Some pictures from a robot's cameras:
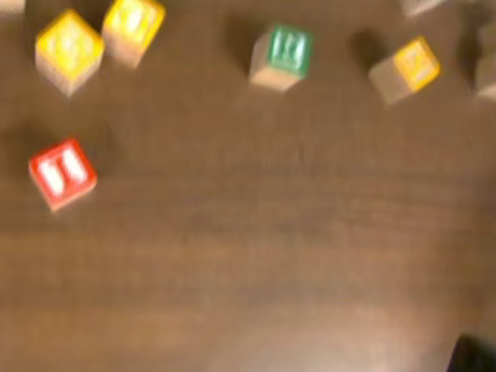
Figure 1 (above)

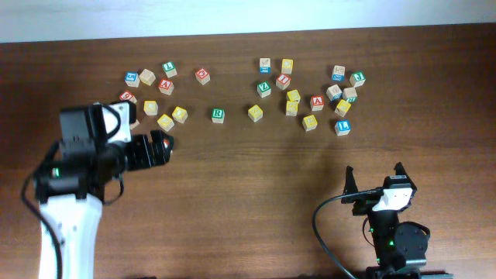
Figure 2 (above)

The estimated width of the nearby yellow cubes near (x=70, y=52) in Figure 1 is 4.3 cm.
